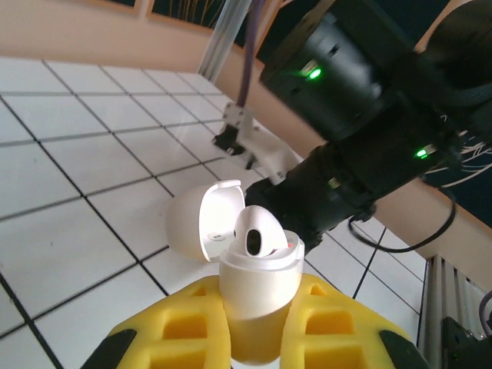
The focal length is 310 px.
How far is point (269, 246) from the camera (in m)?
0.076
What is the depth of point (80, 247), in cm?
28.5
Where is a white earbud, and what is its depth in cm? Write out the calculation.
Position in the image: (260, 234)
Opposite edges: (248, 207), (267, 255)
Span in pixels = sqrt((267 - 248)^2 + (255 - 207)^2) = 52 px
True span: about 1.3 cm
Depth = focal length * true span / span in pixels = 310 * 1.3 / 52 = 7.8 cm
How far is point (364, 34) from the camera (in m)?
0.159
